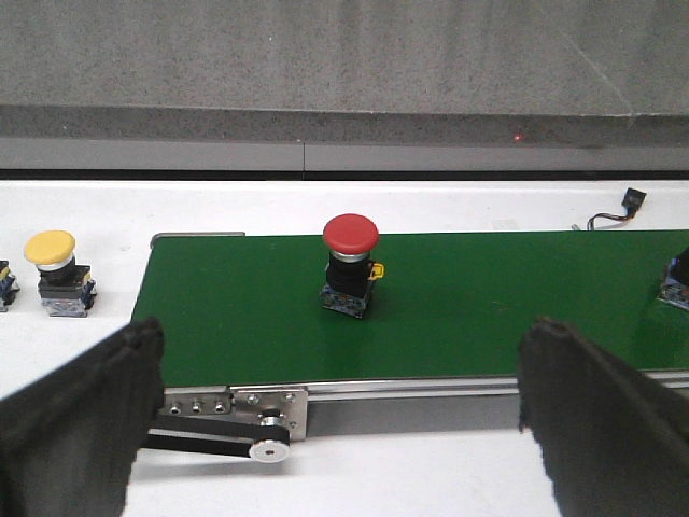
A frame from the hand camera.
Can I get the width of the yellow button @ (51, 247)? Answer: 37 millimetres
